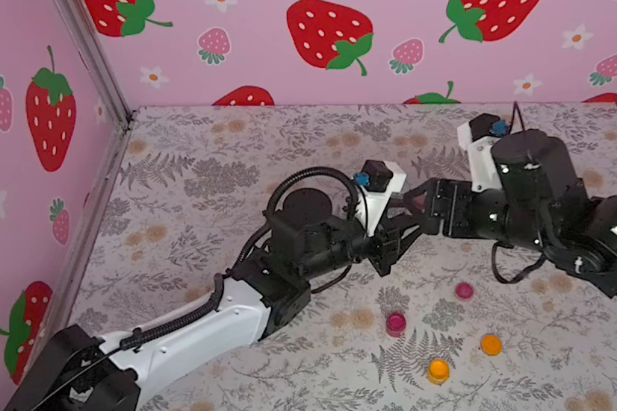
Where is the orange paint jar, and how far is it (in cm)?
(440, 369), 85.8 cm
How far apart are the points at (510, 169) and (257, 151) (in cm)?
73.6
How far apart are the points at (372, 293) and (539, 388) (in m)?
0.306
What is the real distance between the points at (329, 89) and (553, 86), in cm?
50.7
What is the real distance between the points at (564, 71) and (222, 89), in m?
0.754
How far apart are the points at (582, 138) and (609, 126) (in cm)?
7.8
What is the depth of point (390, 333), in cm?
90.9
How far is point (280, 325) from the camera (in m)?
0.626
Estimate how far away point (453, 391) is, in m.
0.855
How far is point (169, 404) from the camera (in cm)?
84.3
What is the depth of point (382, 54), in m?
1.158
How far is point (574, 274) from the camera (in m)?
0.501
